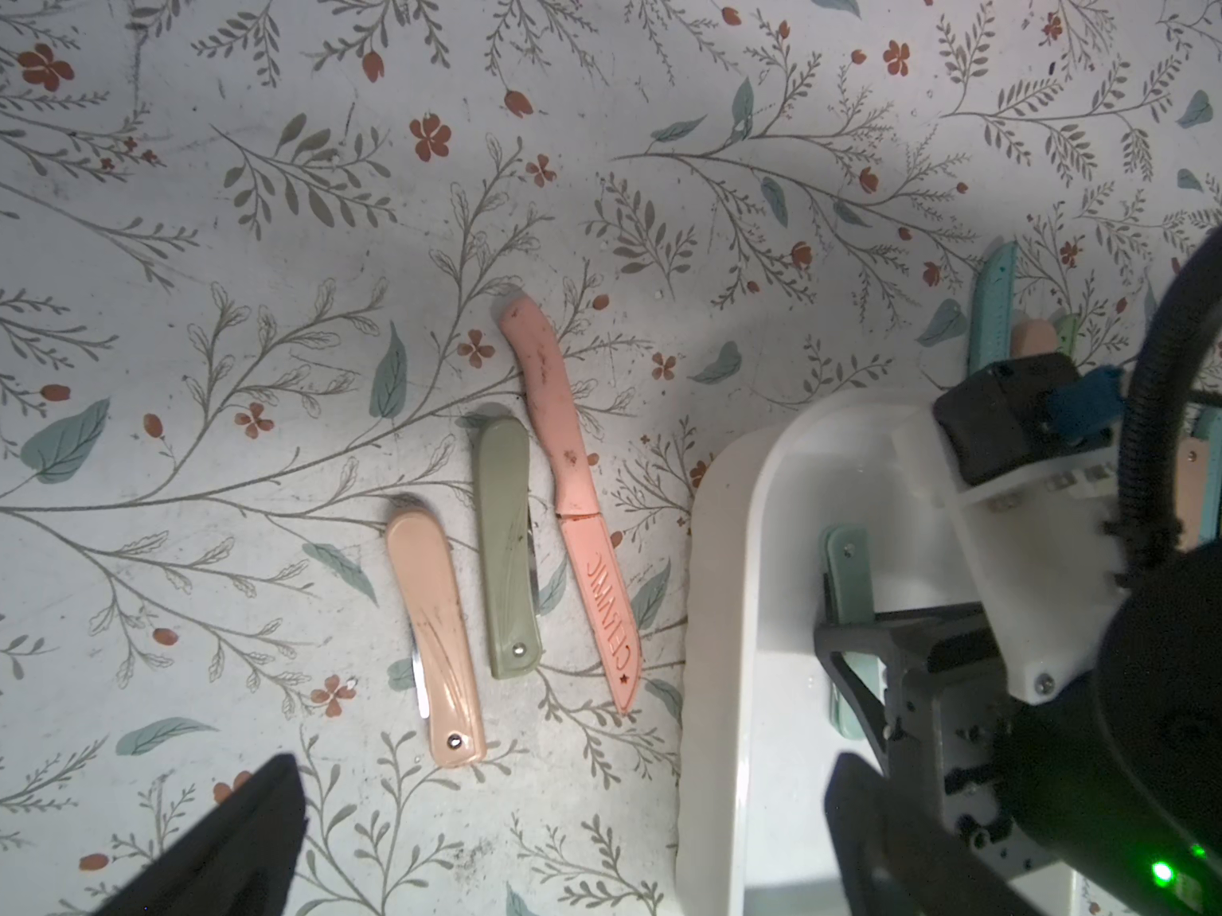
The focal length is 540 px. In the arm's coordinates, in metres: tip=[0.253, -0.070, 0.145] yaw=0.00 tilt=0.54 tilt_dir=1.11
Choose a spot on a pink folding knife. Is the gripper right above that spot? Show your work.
Pink folding knife: pixel (436, 637)
Where the gripper would land: (481, 610)
Gap right in the picture ~ -0.018 m
Gap up in the picture ~ -0.008 m
Picture right, in the arm's axes = (cos(yaw), sin(yaw)) = (cos(0.00), sin(0.00)) = (1.000, 0.000)
Picture up, in the arm's axes = (-sin(yaw), cos(yaw)) = (0.000, 1.000)
Move = gap right * picture right + gap up * picture up = -0.018 * (1.000, 0.000) + (-0.008) * (0.000, 1.000) = (-0.018, -0.008) m
Goal = tip + move = (0.253, -0.070) + (-0.018, -0.008) = (0.235, -0.078) m
Length of the move = sqrt((-0.018)**2 + (-0.008)**2) = 0.01970 m
Lined up (within 0.02 m)? 0.01970 < 0.02, so yes
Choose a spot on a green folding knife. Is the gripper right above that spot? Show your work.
Green folding knife: pixel (505, 546)
Where the gripper would land: (481, 610)
Gap right in the picture ~ 0.009 m
Gap up in the picture ~ 0.025 m
Picture right, in the arm's axes = (cos(yaw), sin(yaw)) = (cos(0.00), sin(0.00)) = (1.000, 0.000)
Picture up, in the arm's axes = (-sin(yaw), cos(yaw)) = (0.000, 1.000)
Move = gap right * picture right + gap up * picture up = 0.009 * (1.000, 0.000) + 0.025 * (0.000, 1.000) = (0.009, 0.025) m
Goal = tip + move = (0.253, -0.070) + (0.009, 0.025) = (0.262, -0.045) m
Length of the move = sqrt(0.009**2 + 0.025**2) = 0.027 m
Lined up (within 0.02 m)? 0.027 >= 0.02, so no
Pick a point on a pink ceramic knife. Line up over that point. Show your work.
Pink ceramic knife: pixel (585, 512)
Where the gripper would land: (481, 610)
Gap right in the picture ~ 0.043 m
Gap up in the picture ~ 0.037 m
Picture right, in the arm's axes = (cos(yaw), sin(yaw)) = (cos(0.00), sin(0.00)) = (1.000, 0.000)
Picture up, in the arm's axes = (-sin(yaw), cos(yaw)) = (0.000, 1.000)
Move = gap right * picture right + gap up * picture up = 0.043 * (1.000, 0.000) + 0.037 * (0.000, 1.000) = (0.043, 0.037) m
Goal = tip + move = (0.253, -0.070) + (0.043, 0.037) = (0.296, -0.033) m
Length of the move = sqrt(0.043**2 + 0.037**2) = 0.057 m
Lined up before the move (within 0.02 m)? 0.057 >= 0.02, so no
